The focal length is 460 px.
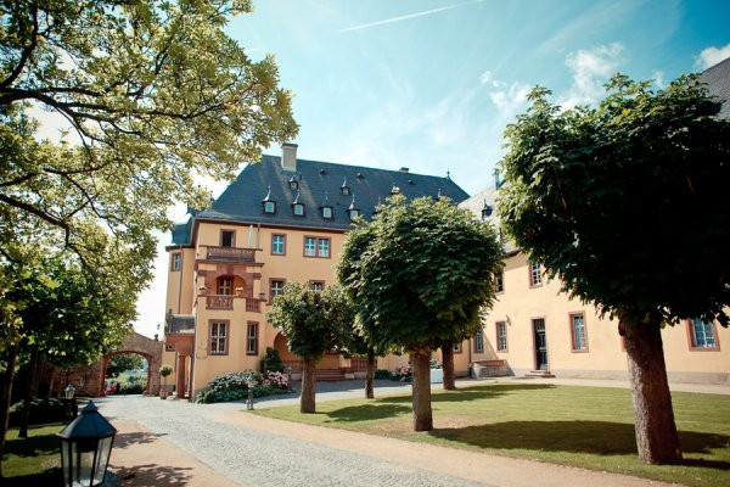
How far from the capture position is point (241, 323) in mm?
26312

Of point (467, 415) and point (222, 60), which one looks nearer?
point (222, 60)

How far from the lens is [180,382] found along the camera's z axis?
91.1 ft

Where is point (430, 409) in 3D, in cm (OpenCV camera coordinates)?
(167, 425, 1170)

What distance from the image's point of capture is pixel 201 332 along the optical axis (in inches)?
992

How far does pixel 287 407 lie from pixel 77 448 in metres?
15.8

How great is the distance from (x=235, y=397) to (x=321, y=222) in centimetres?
1503

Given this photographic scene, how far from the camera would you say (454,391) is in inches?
798

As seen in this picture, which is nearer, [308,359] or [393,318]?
[393,318]

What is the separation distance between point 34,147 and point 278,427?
30.4 ft

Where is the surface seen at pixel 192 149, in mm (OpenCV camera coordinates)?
(-3285, -1799, 8719)

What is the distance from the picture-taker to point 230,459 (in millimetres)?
9352

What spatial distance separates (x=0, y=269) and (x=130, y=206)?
10.1ft

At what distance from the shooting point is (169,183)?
34.6 ft

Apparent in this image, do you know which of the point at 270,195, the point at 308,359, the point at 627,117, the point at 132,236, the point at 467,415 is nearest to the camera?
the point at 627,117

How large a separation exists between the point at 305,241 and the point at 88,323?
71.3 feet

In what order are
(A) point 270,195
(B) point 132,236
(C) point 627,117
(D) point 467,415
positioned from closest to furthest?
1. (C) point 627,117
2. (B) point 132,236
3. (D) point 467,415
4. (A) point 270,195

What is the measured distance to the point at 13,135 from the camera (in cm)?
781

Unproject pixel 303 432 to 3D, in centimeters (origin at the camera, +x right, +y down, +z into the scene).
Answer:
(-164, 504, 1217)

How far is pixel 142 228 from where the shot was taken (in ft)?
34.5

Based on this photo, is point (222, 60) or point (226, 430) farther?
point (226, 430)

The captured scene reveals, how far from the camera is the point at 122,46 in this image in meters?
7.70

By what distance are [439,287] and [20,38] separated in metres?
8.82
